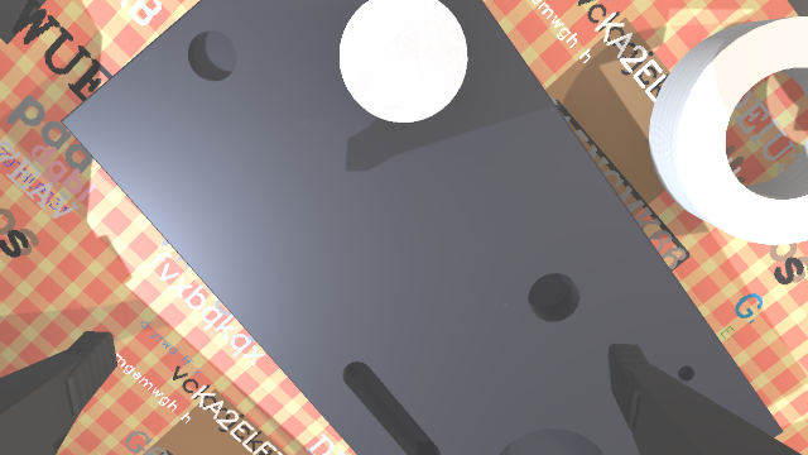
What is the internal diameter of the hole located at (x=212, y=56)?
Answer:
0.5 in.
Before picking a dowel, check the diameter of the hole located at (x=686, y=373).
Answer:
0.2 in.
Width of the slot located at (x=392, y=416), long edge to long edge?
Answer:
0.3 in.
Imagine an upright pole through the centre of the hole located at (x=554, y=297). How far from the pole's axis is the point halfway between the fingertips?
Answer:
1.9 in.
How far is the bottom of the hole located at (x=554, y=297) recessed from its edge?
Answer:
0.4 in.
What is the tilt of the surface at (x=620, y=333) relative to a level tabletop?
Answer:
0 deg.
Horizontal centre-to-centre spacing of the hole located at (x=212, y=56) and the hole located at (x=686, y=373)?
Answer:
5.9 in.
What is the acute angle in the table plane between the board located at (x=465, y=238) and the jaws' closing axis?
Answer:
52 deg.
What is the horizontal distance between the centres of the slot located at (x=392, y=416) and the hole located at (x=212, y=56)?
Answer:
4.2 in.
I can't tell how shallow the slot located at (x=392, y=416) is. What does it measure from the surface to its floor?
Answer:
0.5 in.
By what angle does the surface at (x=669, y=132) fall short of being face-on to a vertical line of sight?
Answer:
90 deg.
